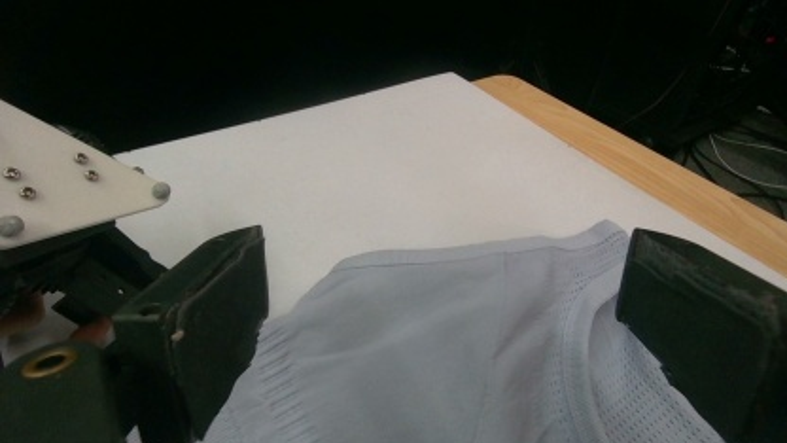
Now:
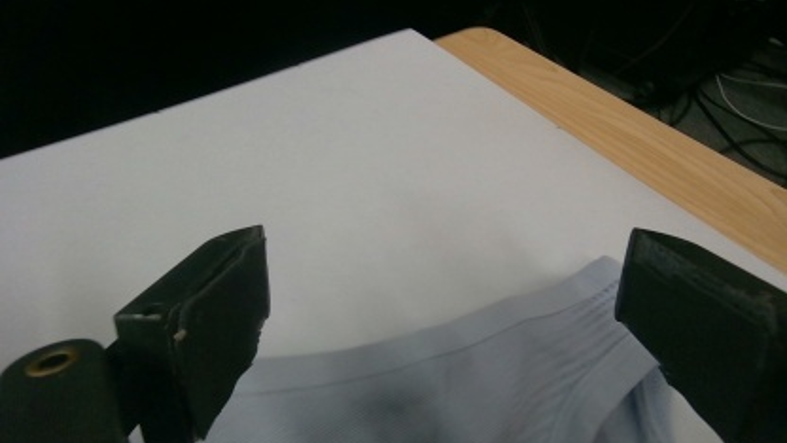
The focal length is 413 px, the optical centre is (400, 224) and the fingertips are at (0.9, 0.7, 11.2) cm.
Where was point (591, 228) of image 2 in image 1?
[595, 213]
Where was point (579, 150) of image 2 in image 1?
[585, 162]
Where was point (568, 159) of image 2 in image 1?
[577, 168]
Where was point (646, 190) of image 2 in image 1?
[636, 191]
